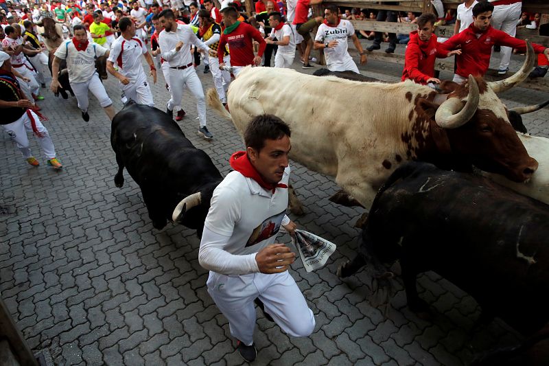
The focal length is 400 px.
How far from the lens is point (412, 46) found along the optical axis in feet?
19.6

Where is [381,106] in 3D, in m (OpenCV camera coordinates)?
(1.13, -0.81, 4.14)

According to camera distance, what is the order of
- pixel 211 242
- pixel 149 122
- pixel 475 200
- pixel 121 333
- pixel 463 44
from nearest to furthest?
1. pixel 211 242
2. pixel 475 200
3. pixel 121 333
4. pixel 149 122
5. pixel 463 44

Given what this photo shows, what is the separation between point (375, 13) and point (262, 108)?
11219mm

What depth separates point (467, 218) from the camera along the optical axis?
298cm

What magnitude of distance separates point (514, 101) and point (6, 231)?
32.2ft

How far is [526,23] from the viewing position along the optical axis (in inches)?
458

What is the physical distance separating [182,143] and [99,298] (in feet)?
6.51

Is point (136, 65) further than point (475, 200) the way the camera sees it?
Yes

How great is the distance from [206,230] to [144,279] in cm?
247

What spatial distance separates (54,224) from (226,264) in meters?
4.52

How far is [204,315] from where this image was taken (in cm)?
405

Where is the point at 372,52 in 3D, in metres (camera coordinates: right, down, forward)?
(2.85, -3.80, 11.52)

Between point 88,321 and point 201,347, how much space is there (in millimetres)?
1304

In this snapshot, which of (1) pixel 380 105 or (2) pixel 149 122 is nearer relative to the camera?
(1) pixel 380 105

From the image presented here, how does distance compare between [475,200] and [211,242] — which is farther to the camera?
[475,200]

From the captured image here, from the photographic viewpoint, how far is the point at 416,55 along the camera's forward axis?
5988 millimetres

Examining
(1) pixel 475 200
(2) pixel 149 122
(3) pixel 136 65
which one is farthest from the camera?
(3) pixel 136 65

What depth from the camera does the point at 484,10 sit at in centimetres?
596

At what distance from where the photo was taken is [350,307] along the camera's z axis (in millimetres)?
4031

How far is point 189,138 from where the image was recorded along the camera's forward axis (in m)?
8.23

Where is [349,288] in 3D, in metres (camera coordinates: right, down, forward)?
(0.81, 1.14, 4.27)

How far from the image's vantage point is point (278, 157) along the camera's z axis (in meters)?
2.59
